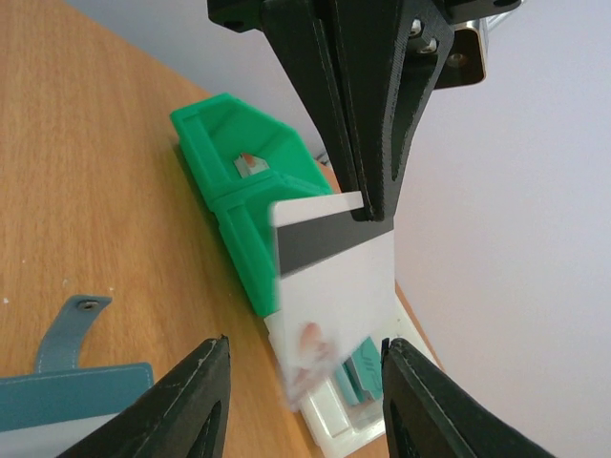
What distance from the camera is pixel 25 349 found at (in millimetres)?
194

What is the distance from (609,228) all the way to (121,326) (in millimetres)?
648

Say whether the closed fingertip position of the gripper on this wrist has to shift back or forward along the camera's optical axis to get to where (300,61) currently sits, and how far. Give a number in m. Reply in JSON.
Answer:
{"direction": "forward", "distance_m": 0.020}

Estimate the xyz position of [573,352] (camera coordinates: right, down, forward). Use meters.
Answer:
(0.396, 0.185, 0.544)

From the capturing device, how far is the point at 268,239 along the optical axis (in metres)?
0.435

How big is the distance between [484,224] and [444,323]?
0.190m

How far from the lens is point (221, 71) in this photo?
639 millimetres

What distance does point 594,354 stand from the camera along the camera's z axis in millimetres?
529

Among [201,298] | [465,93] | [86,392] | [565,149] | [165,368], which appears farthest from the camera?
[465,93]

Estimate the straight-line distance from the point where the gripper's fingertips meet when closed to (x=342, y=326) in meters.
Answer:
0.023

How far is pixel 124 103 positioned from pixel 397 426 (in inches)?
16.23

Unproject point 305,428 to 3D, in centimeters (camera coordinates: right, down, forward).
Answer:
(0.2, 17.0, 31.4)

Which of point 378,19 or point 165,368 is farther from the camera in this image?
point 165,368

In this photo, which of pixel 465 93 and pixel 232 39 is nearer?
pixel 232 39

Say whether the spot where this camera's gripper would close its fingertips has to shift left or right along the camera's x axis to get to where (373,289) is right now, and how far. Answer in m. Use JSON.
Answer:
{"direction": "right", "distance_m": 0.026}

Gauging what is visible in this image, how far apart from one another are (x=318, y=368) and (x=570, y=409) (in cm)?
61.8

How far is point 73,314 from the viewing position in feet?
0.633

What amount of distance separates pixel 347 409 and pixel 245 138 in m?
0.332

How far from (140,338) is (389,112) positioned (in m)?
0.219

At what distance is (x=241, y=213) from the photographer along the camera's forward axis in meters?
0.352

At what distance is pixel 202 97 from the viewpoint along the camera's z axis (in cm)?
55.2

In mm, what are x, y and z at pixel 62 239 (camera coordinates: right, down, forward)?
(-160, 9, 247)

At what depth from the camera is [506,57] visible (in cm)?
69.5

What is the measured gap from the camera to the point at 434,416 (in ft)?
0.207

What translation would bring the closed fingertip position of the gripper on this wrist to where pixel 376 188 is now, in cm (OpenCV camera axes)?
(2.4, -4.6, 3.0)

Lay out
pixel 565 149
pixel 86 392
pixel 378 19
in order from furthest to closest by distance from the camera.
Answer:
pixel 565 149 → pixel 86 392 → pixel 378 19

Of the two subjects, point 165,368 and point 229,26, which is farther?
point 165,368
